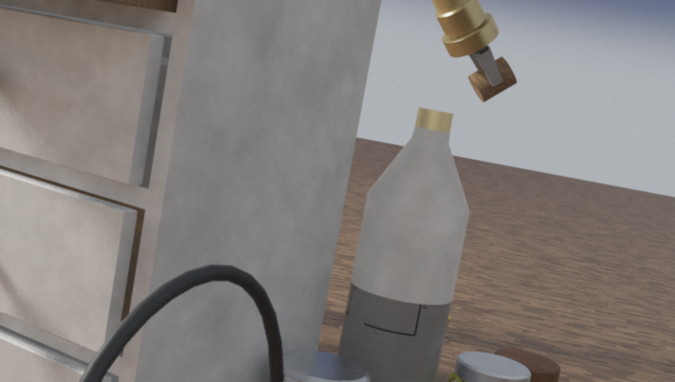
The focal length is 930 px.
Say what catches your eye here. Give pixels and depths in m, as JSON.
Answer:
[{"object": "bottle", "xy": [407, 259], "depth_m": 0.751}, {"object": "cylinder", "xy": [485, 83], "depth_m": 1.430}]

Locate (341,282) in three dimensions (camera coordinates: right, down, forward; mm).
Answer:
(6, 148, 1491)

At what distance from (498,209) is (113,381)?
219.8 cm

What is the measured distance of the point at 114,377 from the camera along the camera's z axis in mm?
857

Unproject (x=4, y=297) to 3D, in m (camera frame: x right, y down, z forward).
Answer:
(-0.228, 0.073, 0.636)

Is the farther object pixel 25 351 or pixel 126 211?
pixel 25 351

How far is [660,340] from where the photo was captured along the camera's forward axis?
4.910ft

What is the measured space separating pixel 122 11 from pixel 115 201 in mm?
333

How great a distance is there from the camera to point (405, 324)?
758 mm

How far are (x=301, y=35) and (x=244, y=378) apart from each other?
0.259 metres

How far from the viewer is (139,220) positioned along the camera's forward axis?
87.6cm

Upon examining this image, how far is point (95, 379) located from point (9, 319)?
0.959 ft

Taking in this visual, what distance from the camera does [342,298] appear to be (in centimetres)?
139.2

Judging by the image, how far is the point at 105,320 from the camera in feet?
1.929

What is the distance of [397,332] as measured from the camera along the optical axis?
758mm

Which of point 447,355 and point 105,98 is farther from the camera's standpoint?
point 447,355

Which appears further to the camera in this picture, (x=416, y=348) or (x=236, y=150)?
(x=416, y=348)

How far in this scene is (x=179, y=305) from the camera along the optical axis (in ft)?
2.013
